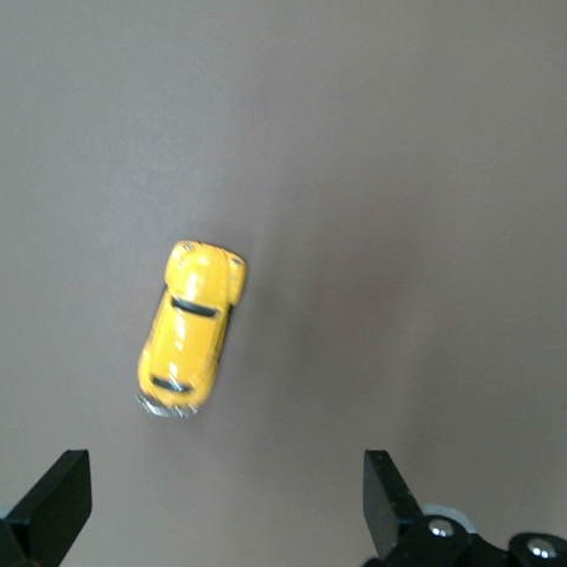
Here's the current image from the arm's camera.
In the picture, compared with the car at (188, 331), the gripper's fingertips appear lower.
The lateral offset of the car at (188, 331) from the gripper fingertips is 3 cm to the left.
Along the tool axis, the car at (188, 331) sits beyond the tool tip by 12 cm.
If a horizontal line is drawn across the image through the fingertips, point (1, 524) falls below it.
